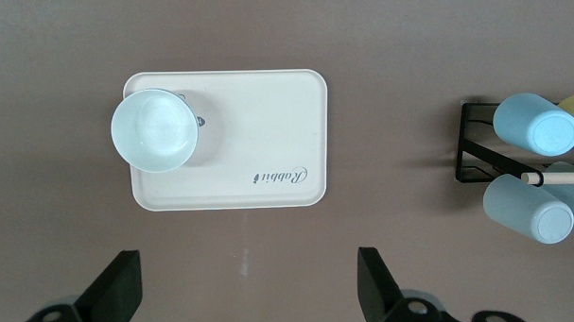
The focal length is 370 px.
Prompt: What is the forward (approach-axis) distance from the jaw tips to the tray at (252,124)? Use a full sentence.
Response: In the gripper's forward direction, the gap from the tips to the tray at (252,124) measures 41.0 centimetres.

